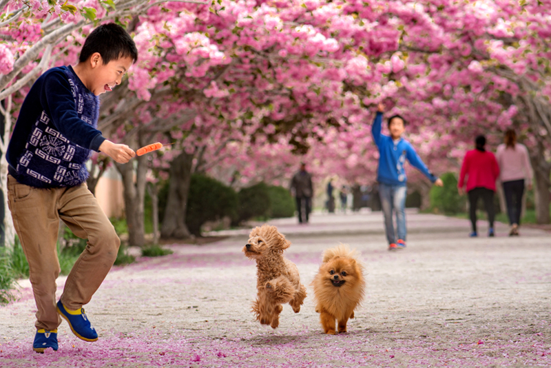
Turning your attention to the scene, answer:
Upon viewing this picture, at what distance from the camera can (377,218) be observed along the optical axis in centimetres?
3186

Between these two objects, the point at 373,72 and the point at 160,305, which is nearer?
the point at 160,305

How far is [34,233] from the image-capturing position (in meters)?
3.70

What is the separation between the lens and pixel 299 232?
18.9m

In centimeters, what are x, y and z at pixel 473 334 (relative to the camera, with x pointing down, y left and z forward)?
(97, -128, 418)

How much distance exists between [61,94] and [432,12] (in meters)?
10.0

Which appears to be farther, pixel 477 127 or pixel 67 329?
pixel 477 127

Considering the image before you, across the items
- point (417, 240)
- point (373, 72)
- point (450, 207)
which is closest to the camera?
point (373, 72)

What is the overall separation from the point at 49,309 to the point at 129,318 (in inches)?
60.3

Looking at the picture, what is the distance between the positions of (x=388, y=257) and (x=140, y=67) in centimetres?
460

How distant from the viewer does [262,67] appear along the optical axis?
1090 centimetres

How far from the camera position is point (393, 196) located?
10.5 metres

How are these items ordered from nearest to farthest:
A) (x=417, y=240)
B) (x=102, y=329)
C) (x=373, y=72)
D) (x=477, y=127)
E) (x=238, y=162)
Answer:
(x=102, y=329) < (x=373, y=72) < (x=417, y=240) < (x=477, y=127) < (x=238, y=162)

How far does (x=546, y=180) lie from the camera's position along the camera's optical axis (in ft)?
60.1

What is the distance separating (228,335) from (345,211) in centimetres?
4132

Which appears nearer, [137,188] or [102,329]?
[102,329]

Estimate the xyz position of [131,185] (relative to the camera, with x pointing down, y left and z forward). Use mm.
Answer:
(20, 2841, 12820)

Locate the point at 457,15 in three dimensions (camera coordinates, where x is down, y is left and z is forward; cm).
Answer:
(-308, -333, 1184)

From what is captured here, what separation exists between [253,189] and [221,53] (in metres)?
16.9

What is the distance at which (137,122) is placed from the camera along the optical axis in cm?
1305

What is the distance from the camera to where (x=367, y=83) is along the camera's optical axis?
40.0ft

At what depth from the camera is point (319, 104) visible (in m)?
13.4

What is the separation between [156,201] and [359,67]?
683 centimetres
